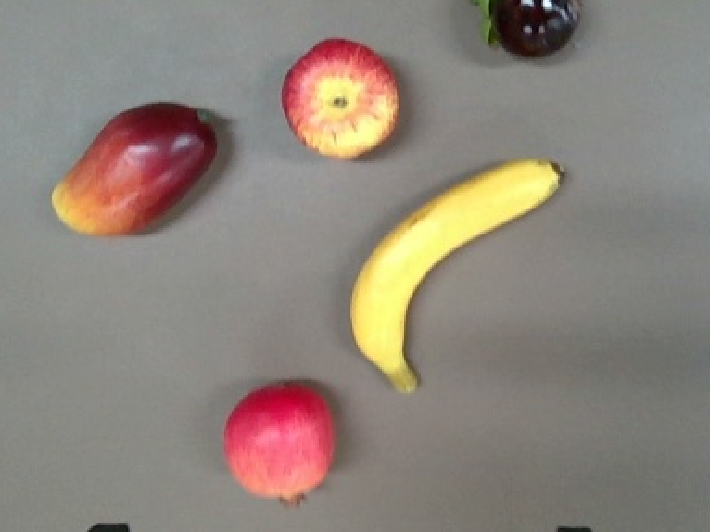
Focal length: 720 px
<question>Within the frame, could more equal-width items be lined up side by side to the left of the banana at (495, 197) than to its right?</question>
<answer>Yes</answer>
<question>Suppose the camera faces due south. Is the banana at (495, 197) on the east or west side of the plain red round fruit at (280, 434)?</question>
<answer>West</answer>
